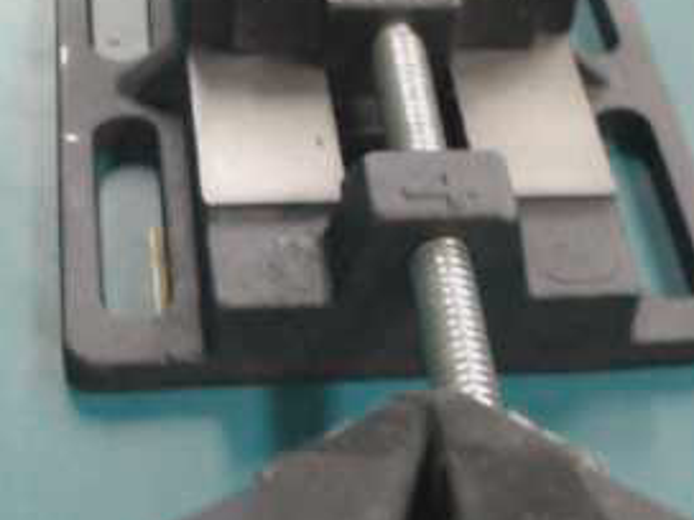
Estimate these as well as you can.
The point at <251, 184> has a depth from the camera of 38.7 centimetres.
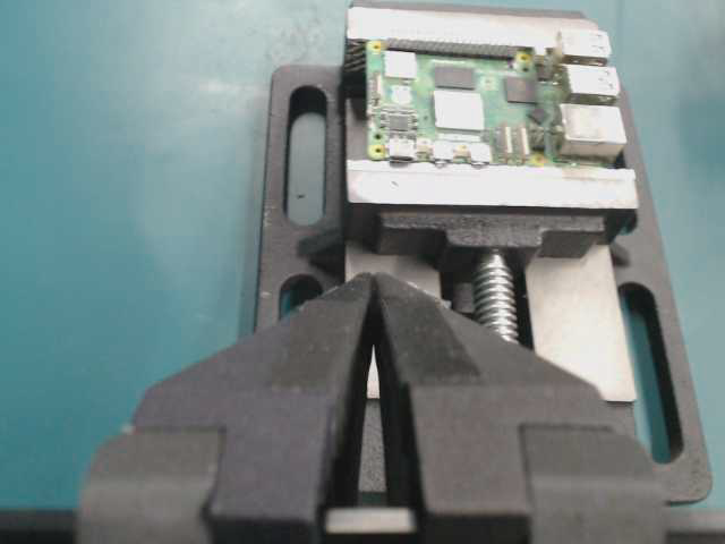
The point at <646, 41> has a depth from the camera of 37.3 centimetres.
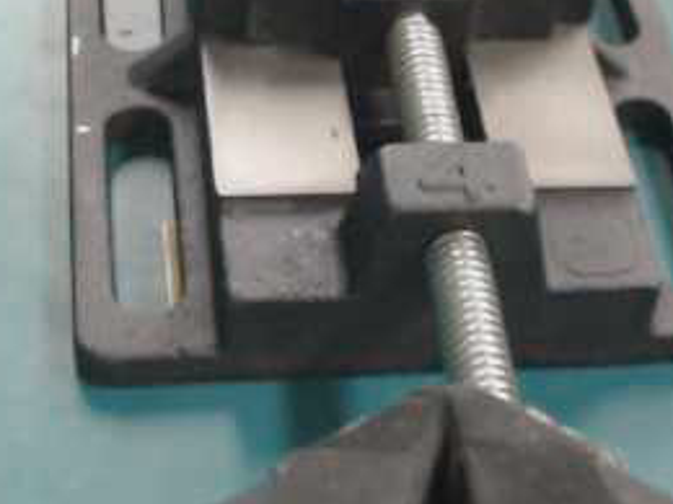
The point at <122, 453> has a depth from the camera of 36.4 centimetres.
